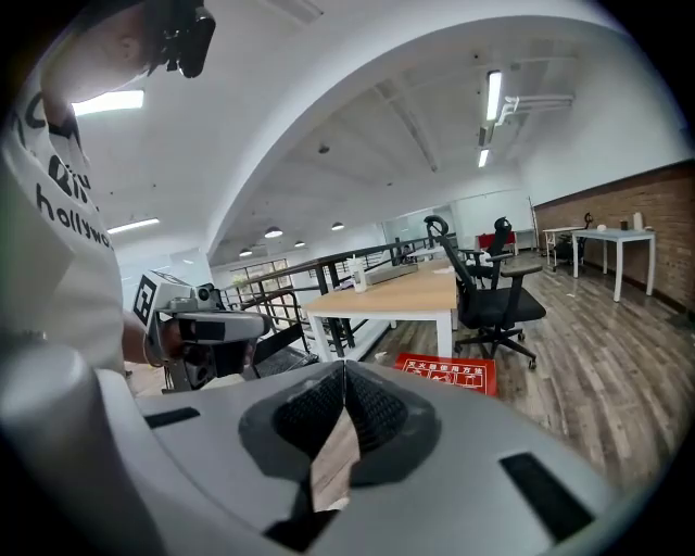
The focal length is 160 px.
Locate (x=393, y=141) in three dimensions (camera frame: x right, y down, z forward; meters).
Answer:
(1.171, -3.473, 3.253)

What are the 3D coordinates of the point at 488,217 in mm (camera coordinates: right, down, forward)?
(4823, -2189, 4353)

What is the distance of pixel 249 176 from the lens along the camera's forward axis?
154.9cm

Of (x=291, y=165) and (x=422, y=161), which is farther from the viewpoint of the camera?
(x=422, y=161)

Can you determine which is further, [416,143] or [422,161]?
[422,161]

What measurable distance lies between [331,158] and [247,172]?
279.0cm

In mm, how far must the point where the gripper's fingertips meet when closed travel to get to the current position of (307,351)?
1464

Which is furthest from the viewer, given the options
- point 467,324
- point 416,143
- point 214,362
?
point 416,143

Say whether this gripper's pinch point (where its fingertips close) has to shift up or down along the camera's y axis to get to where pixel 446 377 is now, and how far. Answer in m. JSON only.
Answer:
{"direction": "down", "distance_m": 0.259}

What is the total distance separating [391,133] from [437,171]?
3135 millimetres

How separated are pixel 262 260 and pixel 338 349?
22.933 ft

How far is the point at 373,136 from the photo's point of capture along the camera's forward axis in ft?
9.776

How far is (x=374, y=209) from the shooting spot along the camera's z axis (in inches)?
265.28

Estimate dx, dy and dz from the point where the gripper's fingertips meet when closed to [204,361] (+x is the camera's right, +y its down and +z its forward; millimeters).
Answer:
(-182, 53, 60)

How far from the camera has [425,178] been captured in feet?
17.259

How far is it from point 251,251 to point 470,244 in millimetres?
8988

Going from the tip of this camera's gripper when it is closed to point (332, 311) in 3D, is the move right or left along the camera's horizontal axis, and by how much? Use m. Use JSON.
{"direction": "left", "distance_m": 0.062}

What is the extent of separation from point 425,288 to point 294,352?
135.8 centimetres

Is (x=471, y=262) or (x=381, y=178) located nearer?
(x=471, y=262)

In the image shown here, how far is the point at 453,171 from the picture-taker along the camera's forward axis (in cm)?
463.0

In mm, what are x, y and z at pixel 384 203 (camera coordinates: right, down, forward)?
(1623, -3292, 6413)

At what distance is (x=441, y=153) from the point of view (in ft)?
12.527

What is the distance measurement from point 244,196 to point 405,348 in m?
2.759

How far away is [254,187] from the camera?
181.1cm

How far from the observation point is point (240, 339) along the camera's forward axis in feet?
0.503

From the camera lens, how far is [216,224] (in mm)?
2754

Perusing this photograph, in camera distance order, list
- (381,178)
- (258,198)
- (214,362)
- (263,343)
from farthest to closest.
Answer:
(381,178) > (258,198) > (263,343) > (214,362)
